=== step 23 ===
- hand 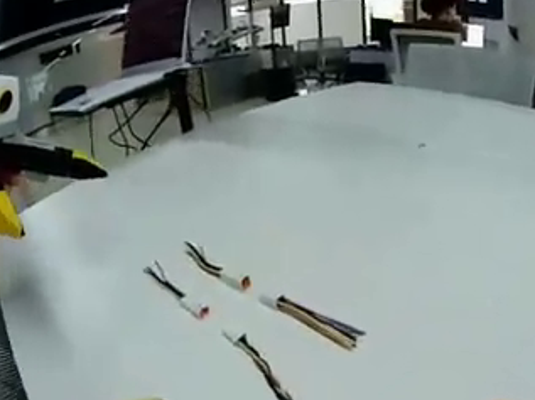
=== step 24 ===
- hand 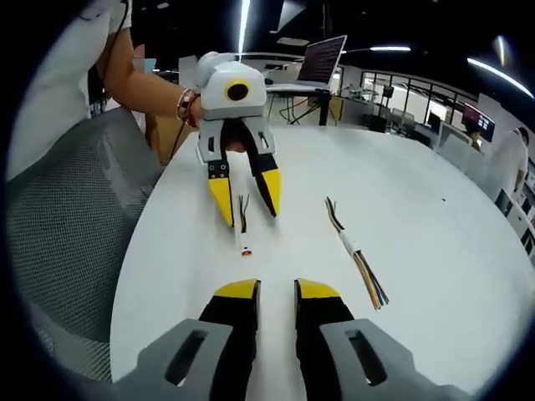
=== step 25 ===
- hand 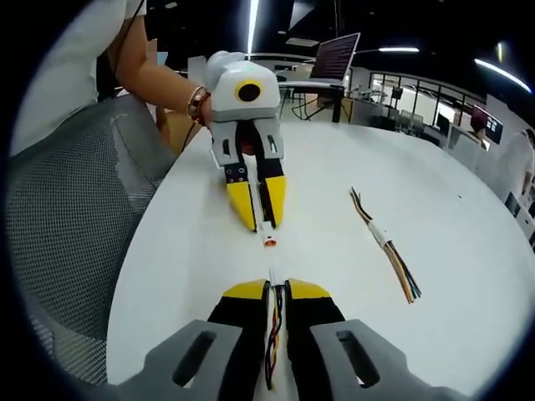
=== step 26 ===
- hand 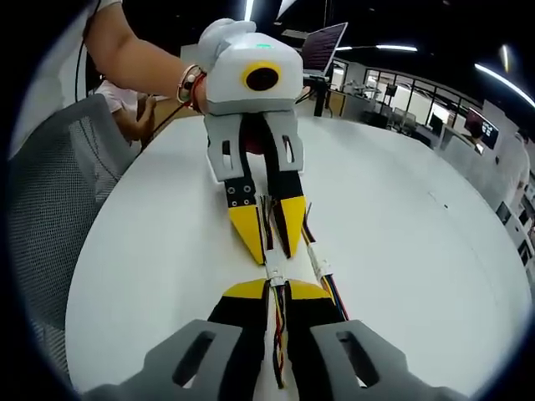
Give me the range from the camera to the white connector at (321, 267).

12.8cm

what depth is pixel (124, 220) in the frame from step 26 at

14.9cm

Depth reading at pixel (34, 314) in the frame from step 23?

28.2cm

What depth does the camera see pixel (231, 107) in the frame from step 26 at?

12.5cm

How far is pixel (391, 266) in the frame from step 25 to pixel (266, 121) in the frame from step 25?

20.7cm

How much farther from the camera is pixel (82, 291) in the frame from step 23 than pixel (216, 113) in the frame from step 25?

13.5cm

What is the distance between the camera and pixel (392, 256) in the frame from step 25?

13.7cm

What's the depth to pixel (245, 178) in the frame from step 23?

48.7cm

